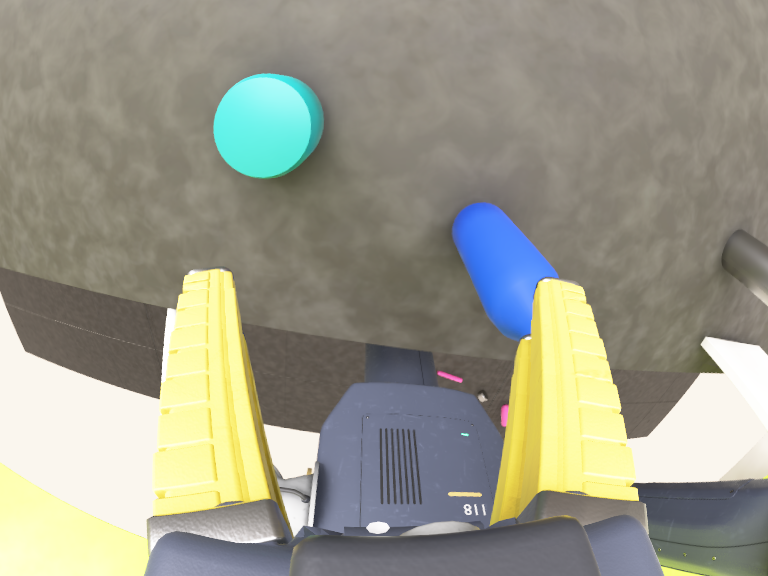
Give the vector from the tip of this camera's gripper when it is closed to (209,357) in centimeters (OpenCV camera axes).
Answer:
(-4.7, 0.7, -6.2)

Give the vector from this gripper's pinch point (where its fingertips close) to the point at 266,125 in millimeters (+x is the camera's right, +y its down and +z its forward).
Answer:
(-106, -157, 135)

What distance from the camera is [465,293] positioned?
18.02 inches

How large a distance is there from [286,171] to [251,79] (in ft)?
0.313

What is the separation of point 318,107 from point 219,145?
0.103 m

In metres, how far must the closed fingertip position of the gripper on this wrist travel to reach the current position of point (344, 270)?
0.296

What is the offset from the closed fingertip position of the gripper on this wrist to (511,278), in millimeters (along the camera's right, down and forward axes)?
(96, -19, 111)

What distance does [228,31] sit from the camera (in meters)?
0.279

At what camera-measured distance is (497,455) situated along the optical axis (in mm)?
484

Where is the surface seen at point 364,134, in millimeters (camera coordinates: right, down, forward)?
(-21, -163, 350)

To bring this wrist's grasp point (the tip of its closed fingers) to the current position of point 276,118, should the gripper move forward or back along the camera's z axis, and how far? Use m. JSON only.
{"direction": "forward", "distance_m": 0.133}

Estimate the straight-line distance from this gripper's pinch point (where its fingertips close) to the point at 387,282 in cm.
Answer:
30.1

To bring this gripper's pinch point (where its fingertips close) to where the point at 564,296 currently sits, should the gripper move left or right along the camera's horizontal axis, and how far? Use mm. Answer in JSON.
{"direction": "right", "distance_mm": 67}

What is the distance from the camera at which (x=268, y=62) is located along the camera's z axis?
302 mm

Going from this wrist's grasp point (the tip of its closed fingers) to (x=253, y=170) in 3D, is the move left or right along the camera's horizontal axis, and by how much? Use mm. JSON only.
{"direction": "left", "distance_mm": 125}

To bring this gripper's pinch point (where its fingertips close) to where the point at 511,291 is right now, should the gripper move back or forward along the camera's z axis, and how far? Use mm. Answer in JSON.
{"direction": "forward", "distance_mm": 106}

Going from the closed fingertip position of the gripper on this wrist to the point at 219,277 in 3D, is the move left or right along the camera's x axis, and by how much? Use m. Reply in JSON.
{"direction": "left", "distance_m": 0.062}

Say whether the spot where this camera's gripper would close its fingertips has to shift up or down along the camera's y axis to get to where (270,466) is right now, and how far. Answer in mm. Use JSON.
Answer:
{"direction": "down", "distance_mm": 40}

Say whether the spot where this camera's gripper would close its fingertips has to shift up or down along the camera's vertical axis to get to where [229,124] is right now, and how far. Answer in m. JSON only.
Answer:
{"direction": "up", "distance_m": 0.162}

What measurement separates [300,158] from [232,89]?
9.4 centimetres
